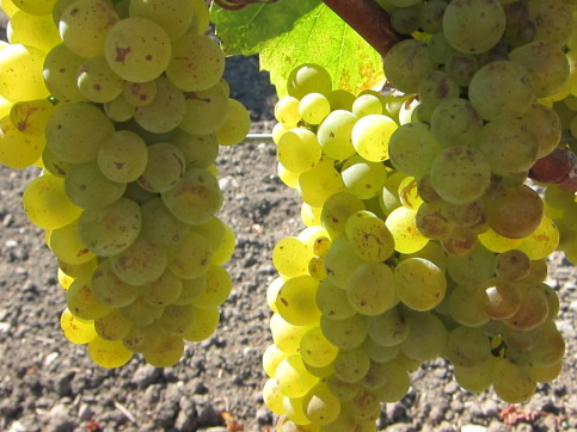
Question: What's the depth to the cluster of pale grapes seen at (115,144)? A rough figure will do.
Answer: 24 cm

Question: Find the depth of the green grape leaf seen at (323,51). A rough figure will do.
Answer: 34 cm

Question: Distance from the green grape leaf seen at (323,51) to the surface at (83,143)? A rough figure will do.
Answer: 11 cm

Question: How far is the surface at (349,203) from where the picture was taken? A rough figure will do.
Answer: 29 cm

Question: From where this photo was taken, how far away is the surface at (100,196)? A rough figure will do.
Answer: 25 cm

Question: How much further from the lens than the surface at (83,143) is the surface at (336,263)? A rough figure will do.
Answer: 4 cm

